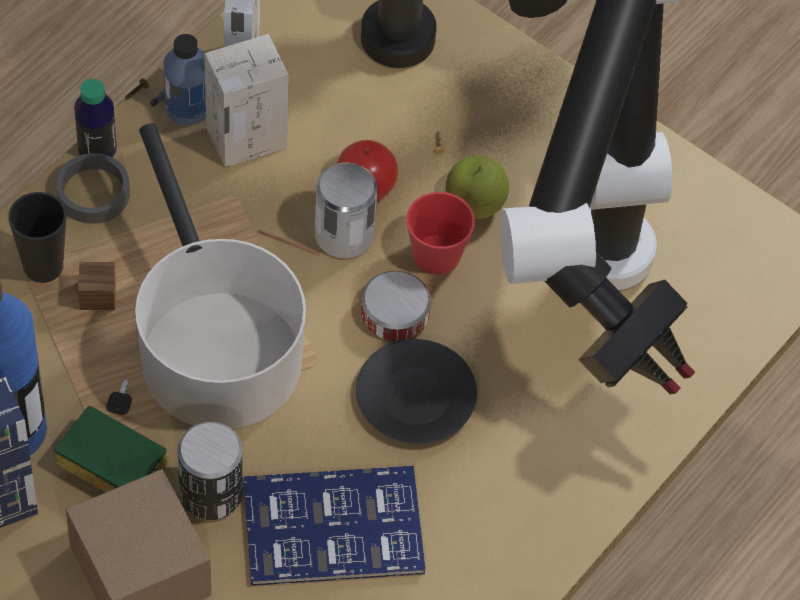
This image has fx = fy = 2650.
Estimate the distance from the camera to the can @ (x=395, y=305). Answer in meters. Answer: Approximately 3.23 meters.
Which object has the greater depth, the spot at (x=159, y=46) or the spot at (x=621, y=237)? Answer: It's the spot at (x=159, y=46).
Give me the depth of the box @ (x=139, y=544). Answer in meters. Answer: It's roughly 2.98 meters from the lens.
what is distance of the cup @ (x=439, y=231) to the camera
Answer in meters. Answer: About 3.32 meters.
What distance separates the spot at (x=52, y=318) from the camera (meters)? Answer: Depth: 3.24 meters.
